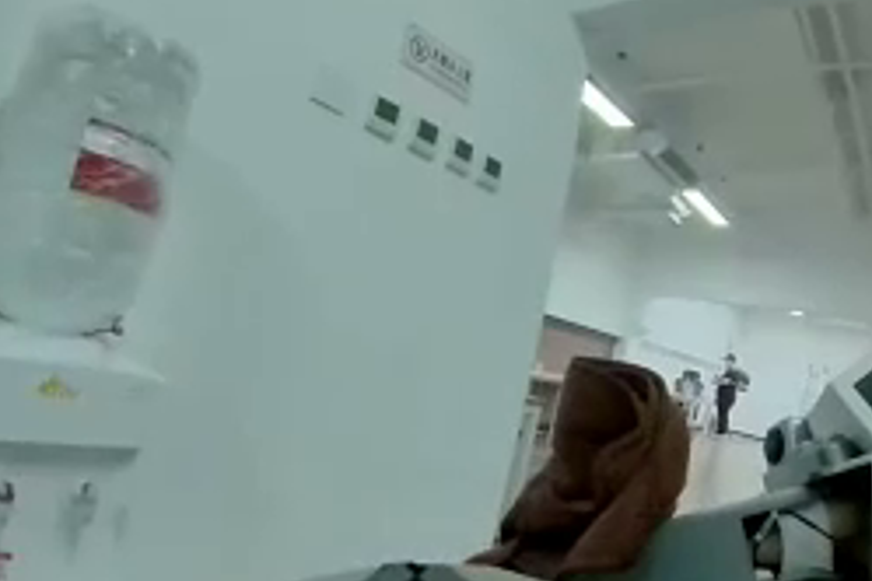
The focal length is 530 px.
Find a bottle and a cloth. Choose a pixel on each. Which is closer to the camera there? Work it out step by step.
Bottle: at (78, 155), depth ≈ 59.7 cm
Cloth: at (614, 474), depth ≈ 19.3 cm
Compare the depths: 19.3 < 59.7
Closer: cloth
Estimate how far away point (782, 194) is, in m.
4.555
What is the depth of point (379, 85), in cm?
117.4
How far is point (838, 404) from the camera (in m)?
0.170
